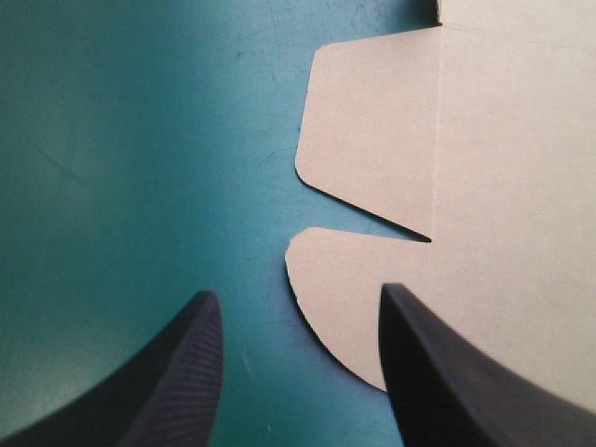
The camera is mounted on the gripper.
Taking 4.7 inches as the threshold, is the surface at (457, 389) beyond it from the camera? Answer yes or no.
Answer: No
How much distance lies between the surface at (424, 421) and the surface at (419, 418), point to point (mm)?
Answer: 3
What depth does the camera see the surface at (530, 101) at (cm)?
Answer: 35.6
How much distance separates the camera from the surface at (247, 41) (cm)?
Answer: 36.9
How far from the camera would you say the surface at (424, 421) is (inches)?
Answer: 3.4
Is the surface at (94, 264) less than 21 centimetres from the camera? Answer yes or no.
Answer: No
